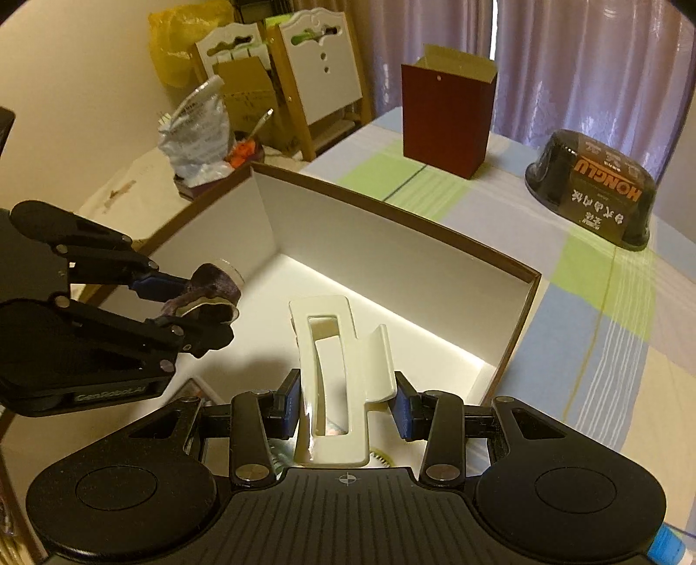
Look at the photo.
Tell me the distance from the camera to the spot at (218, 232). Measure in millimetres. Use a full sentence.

The distance between the lens and the spot at (218, 232) is 265 mm.

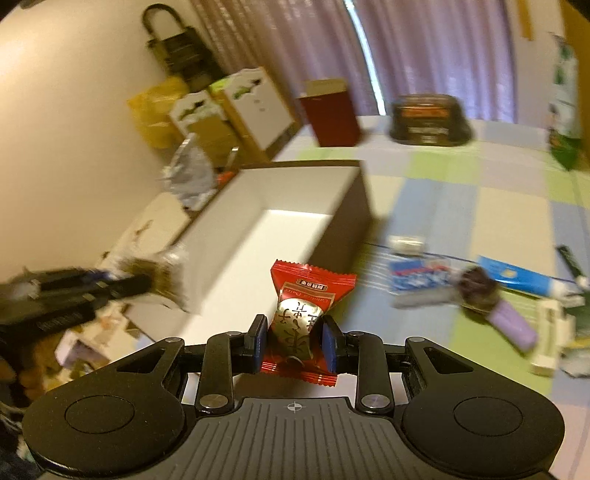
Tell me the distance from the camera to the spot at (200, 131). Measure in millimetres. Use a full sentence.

The distance between the lens and the spot at (200, 131) is 1221 mm.

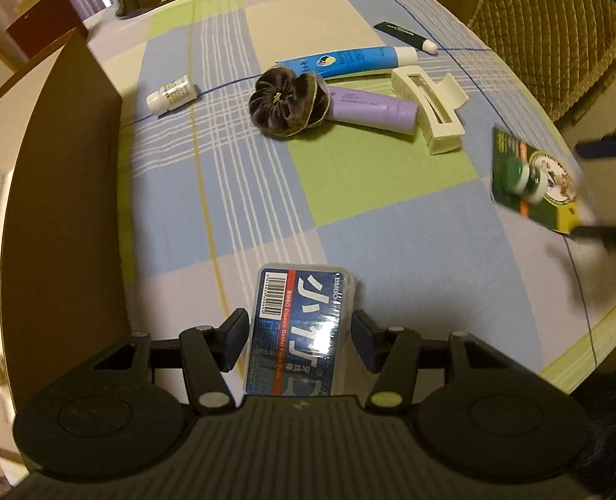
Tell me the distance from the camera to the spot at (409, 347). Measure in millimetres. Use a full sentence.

The distance between the lens and the spot at (409, 347) is 89 mm.

